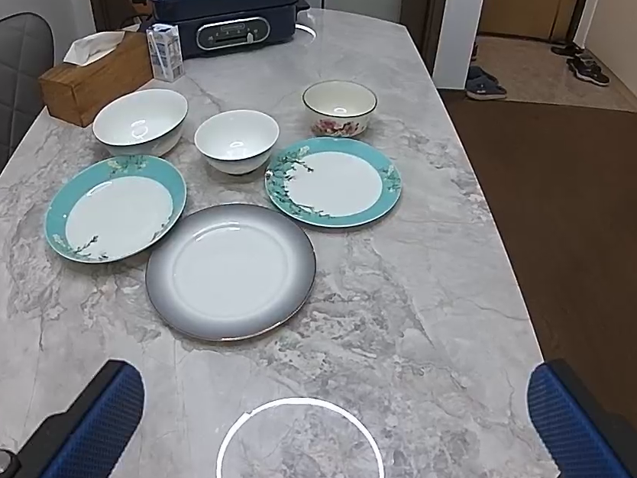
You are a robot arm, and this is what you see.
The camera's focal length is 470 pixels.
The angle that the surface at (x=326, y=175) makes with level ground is 1°.
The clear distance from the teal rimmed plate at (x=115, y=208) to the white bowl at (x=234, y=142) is 1.6 inches.
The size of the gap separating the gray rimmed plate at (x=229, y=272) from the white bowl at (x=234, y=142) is 2.0 inches.
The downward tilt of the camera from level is 48°.
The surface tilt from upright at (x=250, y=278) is 86°.
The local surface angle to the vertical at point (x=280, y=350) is 90°.
